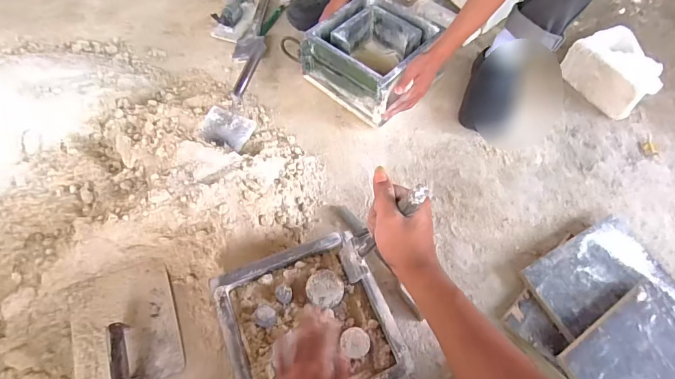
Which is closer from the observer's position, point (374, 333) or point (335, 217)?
point (374, 333)

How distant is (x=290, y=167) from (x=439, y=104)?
0.383m

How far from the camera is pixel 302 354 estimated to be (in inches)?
20.32

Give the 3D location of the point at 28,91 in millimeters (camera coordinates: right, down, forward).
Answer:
(-585, -186, 776)

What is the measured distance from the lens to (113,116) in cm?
85.7

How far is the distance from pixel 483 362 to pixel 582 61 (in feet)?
2.771

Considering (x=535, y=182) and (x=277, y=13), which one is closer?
(x=535, y=182)

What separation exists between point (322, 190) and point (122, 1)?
2.727 ft

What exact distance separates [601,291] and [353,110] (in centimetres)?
60.1

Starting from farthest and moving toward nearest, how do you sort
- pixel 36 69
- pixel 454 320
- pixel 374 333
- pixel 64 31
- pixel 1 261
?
pixel 64 31, pixel 36 69, pixel 1 261, pixel 374 333, pixel 454 320

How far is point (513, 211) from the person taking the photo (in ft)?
2.657

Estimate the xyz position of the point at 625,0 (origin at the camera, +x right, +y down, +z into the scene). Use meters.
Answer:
(0.835, -0.547, 1.151)

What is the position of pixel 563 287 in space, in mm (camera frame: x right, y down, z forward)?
(407, 176, 714)

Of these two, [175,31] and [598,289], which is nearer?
[598,289]

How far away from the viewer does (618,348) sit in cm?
64.1

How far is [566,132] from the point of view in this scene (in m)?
0.900

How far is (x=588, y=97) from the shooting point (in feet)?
3.071

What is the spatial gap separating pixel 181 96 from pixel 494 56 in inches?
27.41

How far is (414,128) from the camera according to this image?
2.966 feet

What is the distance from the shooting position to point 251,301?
0.631m

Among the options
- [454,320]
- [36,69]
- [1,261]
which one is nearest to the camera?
[454,320]

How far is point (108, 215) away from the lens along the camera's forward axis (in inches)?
27.22

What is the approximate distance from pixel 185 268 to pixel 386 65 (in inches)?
24.16
